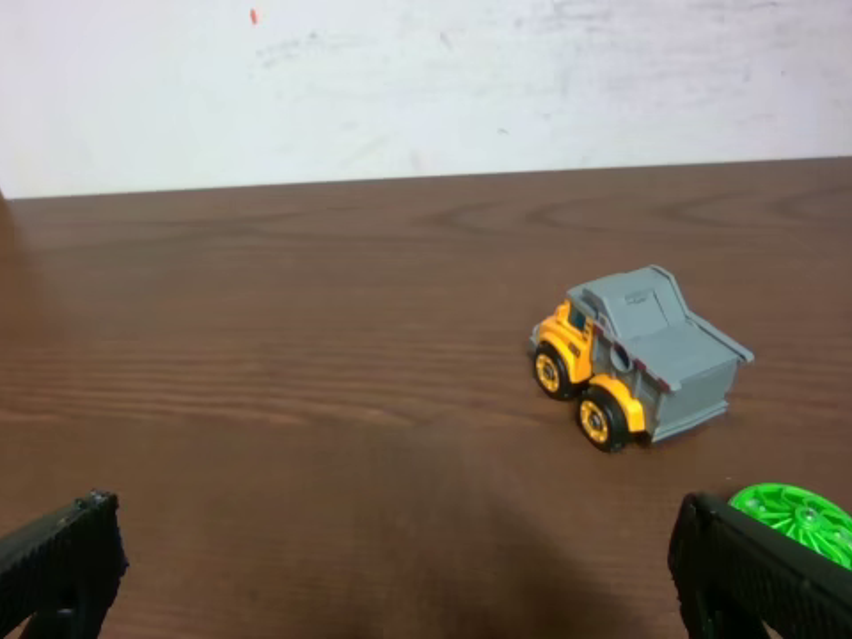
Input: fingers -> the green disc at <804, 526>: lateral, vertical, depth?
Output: Should be 16.6 cm right, 10.0 cm down and 9.6 cm forward.
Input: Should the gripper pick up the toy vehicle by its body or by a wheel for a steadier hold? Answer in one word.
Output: Body
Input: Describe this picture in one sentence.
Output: A toy dump truck in yellow and grey sits on a brown wooden surface in front of a scuffed white wall, with a round green object partly hidden behind one of the black gripper fingers.
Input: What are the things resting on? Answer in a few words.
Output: A brown wood-grain surface
